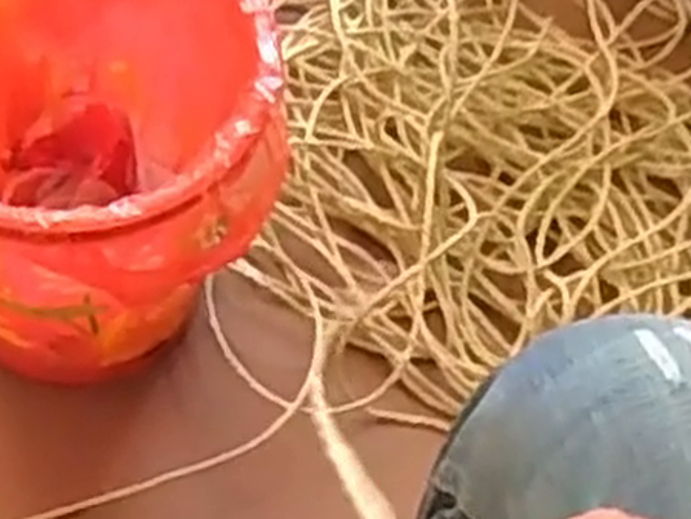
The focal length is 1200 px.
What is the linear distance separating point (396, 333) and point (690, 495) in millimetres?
534

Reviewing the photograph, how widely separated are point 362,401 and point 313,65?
11.44 inches

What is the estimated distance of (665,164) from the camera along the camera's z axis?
98.0cm

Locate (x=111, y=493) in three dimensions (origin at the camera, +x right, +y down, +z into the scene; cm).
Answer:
(-16.4, 16.4, 81.6)

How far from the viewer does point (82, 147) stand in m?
0.86

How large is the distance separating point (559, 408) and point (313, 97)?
61.7 centimetres

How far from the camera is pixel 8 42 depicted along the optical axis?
78.2 cm

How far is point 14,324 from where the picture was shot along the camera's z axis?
0.76 m

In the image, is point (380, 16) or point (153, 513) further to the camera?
point (380, 16)

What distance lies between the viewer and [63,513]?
80.7 centimetres

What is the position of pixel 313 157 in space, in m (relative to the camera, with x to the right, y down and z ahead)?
(-0.027, -0.077, 0.943)

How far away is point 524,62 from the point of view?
1.03 m

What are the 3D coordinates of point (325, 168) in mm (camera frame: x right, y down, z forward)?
(-18, -69, 943)

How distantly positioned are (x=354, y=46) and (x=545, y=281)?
244 millimetres

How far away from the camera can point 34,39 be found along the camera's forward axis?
795 mm

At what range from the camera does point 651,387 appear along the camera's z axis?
1.257 feet

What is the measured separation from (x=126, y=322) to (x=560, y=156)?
36.5 cm

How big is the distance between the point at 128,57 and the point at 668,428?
552 mm

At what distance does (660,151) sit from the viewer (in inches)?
38.62

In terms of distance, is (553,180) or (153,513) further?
(553,180)
